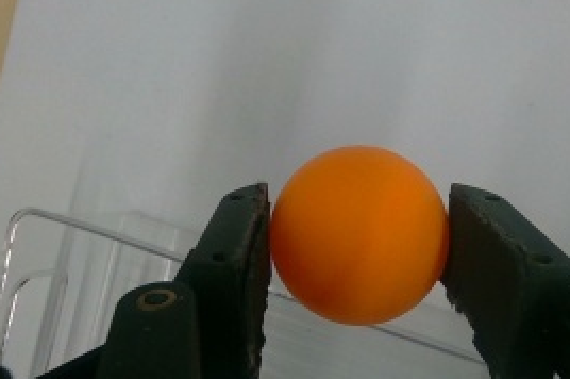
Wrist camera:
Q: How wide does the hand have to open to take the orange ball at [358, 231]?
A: 3.5cm.
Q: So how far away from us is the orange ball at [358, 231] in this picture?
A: 8.3cm.
